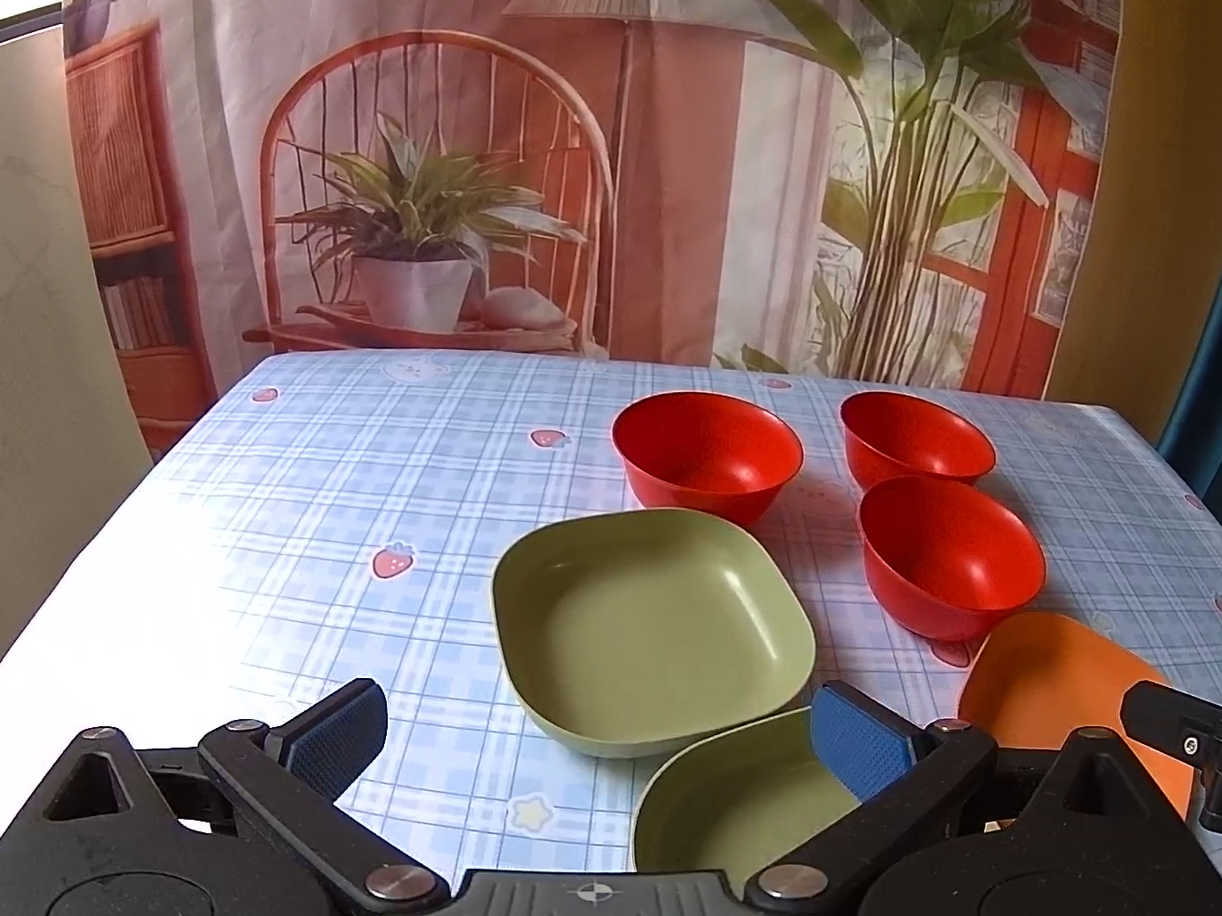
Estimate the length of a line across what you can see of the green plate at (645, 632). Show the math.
Physical size ~ 14.7 cm
Opposite edges: (506, 667), (788, 587)
Size in the image = sqrt((788 - 506)**2 + (667 - 587)**2) = 293 px
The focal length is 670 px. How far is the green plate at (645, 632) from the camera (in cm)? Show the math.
Distance = focal length * physical size / size in the image = 670 * 14.7 / 293 = 33.6 cm
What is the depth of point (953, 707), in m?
0.305
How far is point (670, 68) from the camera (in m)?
0.513
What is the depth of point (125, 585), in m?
0.355
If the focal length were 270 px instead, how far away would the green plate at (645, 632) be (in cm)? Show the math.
Distance = focal length * physical size / size in the image = 270 * 14.7 / 293 = 13.5 cm
